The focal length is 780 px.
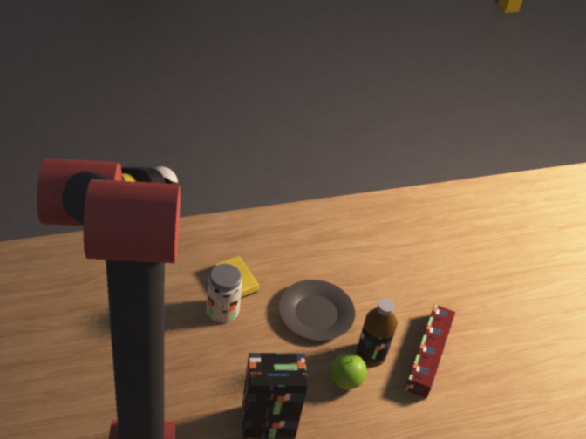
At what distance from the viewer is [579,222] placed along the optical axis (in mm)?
1864

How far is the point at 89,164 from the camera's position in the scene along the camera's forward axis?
3.398 feet

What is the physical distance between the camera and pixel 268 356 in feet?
4.219

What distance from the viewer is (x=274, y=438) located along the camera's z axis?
136.5 cm

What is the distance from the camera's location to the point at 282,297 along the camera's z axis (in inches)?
61.97

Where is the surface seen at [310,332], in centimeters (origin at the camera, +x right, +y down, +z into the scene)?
(3.5, 22.1, 152.6)

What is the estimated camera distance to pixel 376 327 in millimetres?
1423

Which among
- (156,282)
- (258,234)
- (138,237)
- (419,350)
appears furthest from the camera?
(258,234)

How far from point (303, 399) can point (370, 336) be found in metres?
0.218

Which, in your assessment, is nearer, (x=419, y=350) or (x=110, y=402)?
(x=110, y=402)

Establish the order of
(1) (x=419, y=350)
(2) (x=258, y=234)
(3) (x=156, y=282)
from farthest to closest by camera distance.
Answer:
1. (2) (x=258, y=234)
2. (1) (x=419, y=350)
3. (3) (x=156, y=282)

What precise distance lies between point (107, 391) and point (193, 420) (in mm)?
165

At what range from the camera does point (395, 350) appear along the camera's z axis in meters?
1.533

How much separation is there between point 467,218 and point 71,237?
0.901 meters

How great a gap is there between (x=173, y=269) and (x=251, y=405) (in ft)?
1.399

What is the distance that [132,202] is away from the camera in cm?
83.7

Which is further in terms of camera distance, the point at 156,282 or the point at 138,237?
the point at 156,282

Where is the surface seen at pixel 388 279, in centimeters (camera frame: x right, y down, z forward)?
(20.3, 12.7, 166.4)

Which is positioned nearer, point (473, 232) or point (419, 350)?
point (419, 350)

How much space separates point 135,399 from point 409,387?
592 mm

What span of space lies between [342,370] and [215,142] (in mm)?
1676

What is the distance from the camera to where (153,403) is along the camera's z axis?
1.084 meters

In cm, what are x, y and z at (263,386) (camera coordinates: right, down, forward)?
(-4.7, 26.8, 124.6)
